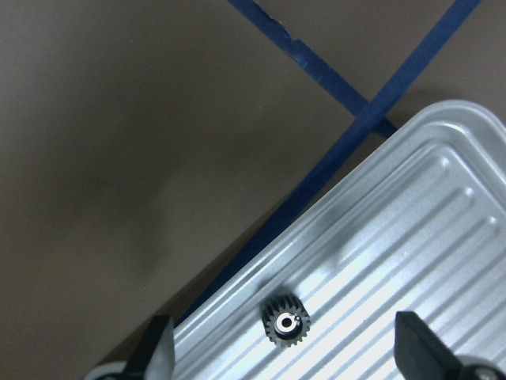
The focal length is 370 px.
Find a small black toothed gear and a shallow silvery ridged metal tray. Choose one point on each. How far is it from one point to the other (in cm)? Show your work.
Small black toothed gear: pixel (285, 318), depth ≈ 17.5 cm
Shallow silvery ridged metal tray: pixel (406, 235), depth ≈ 18.4 cm
Offset in the image plane ≈ 7.3 cm
Depth offset = 18.4 − 17.5 = 0.9 cm
Total distance = √(offset in the image plane² + depth offset²) = √(7.3² + 0.9²) = 7.4 cm
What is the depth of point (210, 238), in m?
0.183
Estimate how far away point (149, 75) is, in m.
0.178
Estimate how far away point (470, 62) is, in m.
0.182
